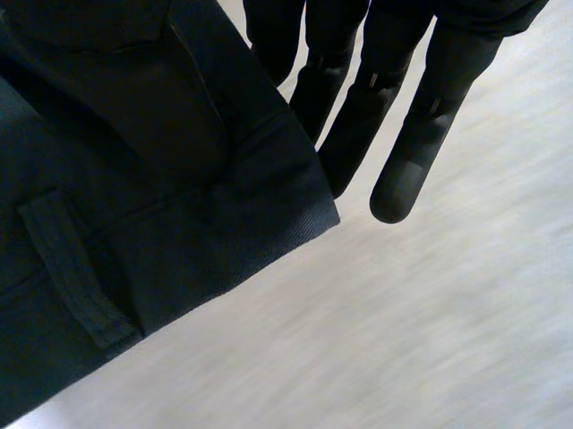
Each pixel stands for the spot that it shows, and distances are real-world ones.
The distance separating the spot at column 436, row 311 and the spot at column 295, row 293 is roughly 210 millimetres.
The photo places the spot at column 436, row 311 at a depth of 518 millimetres.
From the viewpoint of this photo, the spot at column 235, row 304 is 534 millimetres away.
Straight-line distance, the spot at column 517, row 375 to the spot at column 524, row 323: 77 millimetres.
